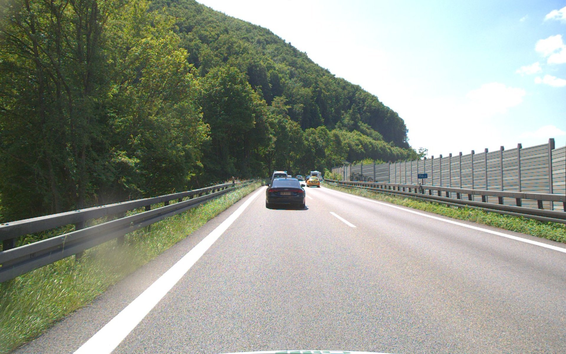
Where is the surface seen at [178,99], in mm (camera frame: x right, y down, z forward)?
(-6996, -4537, 30449)

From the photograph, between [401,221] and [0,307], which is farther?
[401,221]

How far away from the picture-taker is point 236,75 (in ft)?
240

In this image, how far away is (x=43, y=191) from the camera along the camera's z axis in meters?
17.5

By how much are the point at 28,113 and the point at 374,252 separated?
15.6m

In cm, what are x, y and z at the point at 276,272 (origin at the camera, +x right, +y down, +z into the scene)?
(-19, 151, 768)

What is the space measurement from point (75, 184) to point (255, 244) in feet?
35.0

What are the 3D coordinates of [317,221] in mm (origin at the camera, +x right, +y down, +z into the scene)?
(1037, 1545, 16454)

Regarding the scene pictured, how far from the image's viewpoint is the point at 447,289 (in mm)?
6643

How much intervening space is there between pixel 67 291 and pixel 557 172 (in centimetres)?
2158

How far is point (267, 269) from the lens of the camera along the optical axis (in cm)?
781

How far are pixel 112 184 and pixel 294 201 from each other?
324 inches

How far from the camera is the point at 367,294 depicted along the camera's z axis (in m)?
6.25

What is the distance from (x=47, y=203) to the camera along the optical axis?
53.9ft

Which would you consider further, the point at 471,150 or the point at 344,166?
the point at 344,166

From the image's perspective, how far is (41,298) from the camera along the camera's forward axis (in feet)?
15.9

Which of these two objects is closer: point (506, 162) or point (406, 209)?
point (406, 209)

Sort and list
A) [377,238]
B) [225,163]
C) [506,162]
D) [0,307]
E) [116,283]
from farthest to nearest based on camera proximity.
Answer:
[225,163] → [506,162] → [377,238] → [116,283] → [0,307]

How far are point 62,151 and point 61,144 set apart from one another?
0.78m

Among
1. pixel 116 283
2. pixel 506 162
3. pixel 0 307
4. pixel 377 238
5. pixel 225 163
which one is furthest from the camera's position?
pixel 225 163

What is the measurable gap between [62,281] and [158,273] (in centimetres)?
216

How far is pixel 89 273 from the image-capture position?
20.7 feet

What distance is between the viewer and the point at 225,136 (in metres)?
72.1
